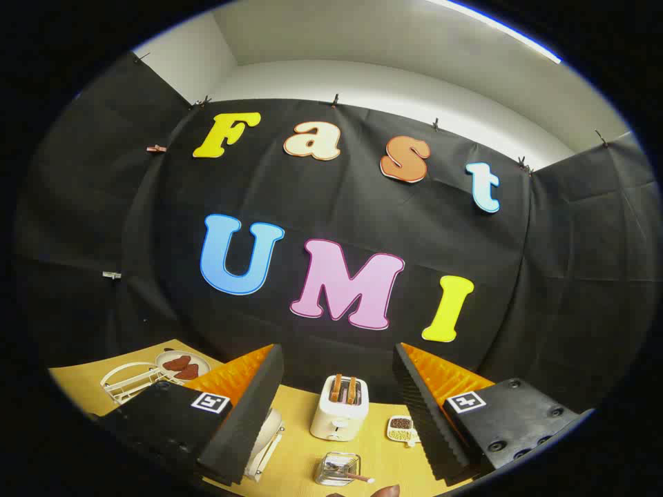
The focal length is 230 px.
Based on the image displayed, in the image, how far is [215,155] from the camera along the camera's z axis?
81.6 cm

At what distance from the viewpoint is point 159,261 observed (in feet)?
2.493

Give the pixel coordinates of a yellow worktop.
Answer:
(298, 442)

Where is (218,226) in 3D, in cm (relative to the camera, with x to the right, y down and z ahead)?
(-42.2, -9.6, 77.0)

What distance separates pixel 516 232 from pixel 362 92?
110.6 centimetres

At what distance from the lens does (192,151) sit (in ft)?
2.687

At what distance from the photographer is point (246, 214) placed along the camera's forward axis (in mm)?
779

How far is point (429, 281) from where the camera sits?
2.469 feet

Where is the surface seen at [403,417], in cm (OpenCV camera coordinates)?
(22.0, 61.2, 48.7)

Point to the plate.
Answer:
(264,436)

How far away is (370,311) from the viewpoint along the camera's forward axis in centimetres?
73.4

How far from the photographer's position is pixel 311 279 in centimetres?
74.8

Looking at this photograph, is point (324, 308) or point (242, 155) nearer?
point (324, 308)

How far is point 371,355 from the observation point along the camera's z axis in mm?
712

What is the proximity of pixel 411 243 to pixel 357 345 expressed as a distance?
459 mm

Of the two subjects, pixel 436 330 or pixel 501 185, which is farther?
pixel 501 185

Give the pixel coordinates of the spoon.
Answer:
(351,475)

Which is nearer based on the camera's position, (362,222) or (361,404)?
(361,404)

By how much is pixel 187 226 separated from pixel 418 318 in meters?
0.973

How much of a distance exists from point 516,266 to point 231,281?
1180 mm
